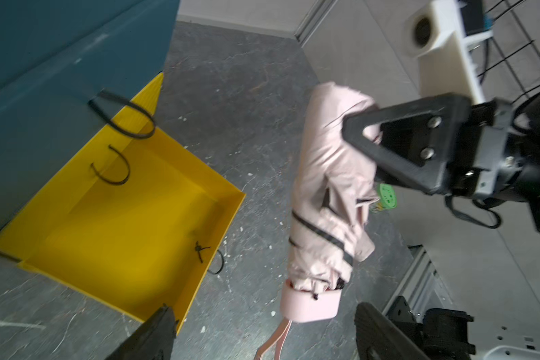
<question>How far laterally do the gripper fingers have to travel to be aligned with the yellow drawer at (111, 239), in centimeters? Answer in a sentence.</question>
<answer>In the left-right direction, the yellow drawer at (111, 239) is displaced from the claw by 19.0 centimeters left.</answer>
<question>Determine the axial distance between the fingertips and the yellow drawer at (111, 239). (Unit: centimeters) Answer in a sentence.</question>
<answer>In the gripper's forward direction, the gap from the tips to the yellow drawer at (111, 239) measures 16.3 centimeters.</answer>
